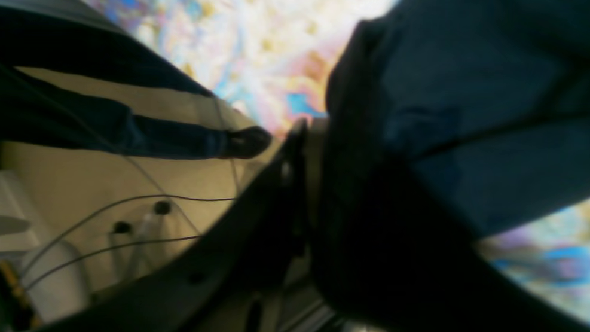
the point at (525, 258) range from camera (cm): 11.5
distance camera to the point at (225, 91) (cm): 21.7
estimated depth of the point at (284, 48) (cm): 18.7
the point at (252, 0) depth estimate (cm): 19.9
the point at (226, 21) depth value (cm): 21.3
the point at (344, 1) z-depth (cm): 16.2
